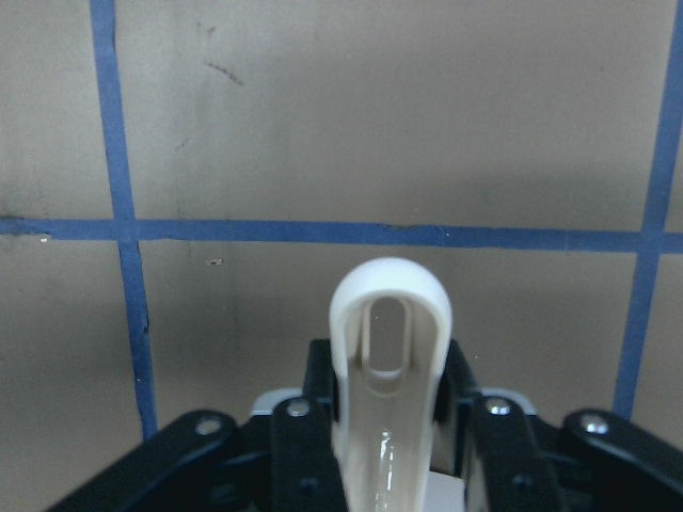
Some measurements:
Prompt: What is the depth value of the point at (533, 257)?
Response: 0.216 meters

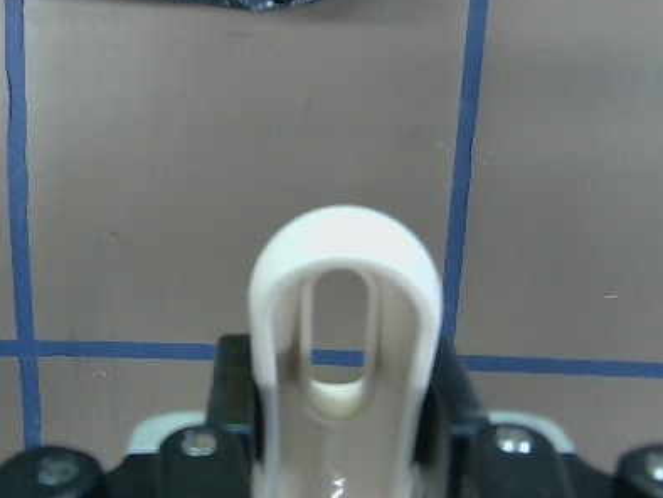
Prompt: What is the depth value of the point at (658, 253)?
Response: 0.428 meters

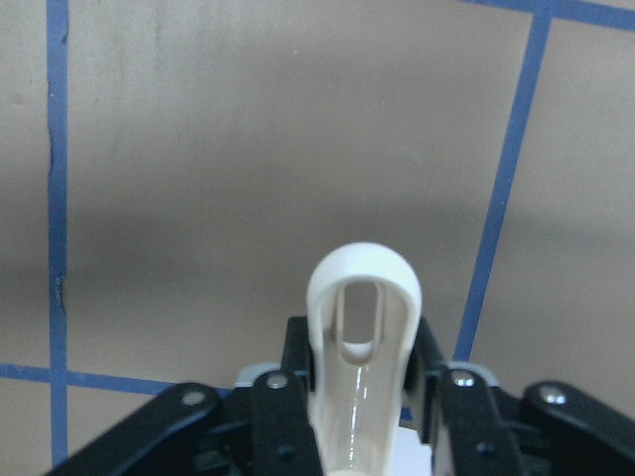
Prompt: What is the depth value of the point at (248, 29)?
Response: 0.233 meters

